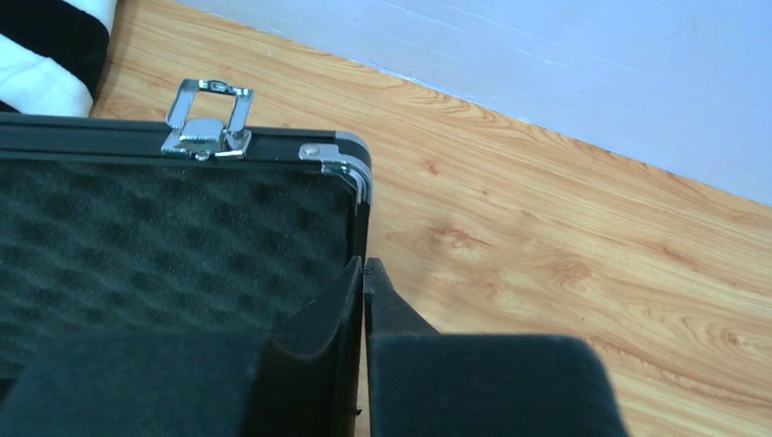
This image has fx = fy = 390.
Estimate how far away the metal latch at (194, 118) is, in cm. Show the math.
Real span: about 2.6 cm
Endpoints: (167, 114), (244, 126)
Span in the image = sqrt((244 - 167)^2 + (126 - 114)^2) = 78 px
Depth = focal length * real span / span in the image = 390 * 2.6 / 78 = 13.0 cm
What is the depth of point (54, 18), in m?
0.370
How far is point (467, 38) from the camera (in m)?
0.338
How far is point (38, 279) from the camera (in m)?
0.195
